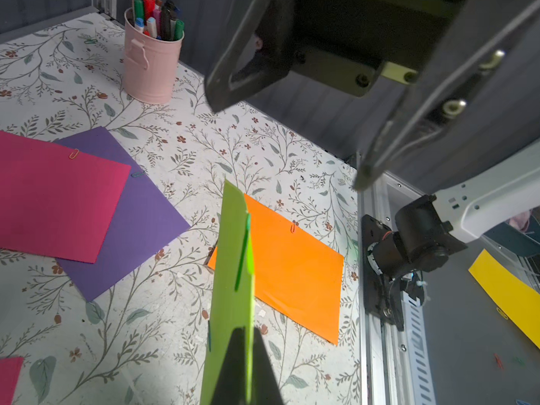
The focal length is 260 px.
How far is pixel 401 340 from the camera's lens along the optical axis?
441mm

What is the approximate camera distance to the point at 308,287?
41.1cm

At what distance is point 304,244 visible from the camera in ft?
1.493

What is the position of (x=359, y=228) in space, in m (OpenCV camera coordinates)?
(0.178, 0.048, 0.551)

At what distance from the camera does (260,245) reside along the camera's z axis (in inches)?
16.17

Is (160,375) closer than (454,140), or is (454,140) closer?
(160,375)

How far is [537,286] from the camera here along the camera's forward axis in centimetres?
74.7

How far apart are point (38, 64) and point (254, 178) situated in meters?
0.408

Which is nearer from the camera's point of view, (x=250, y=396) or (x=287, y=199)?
(x=250, y=396)

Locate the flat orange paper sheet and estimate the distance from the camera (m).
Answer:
(295,268), 0.417 m

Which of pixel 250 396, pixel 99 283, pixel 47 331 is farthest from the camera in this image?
pixel 99 283

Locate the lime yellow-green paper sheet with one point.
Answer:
(231, 275)

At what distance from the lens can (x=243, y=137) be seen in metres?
0.534

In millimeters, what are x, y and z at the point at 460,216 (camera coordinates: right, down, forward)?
(258, 17, 383)

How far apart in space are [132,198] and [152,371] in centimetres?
20.3

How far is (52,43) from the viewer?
16.73 inches

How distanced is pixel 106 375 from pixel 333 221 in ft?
1.370

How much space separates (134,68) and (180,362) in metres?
0.418

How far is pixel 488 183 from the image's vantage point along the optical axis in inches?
14.67
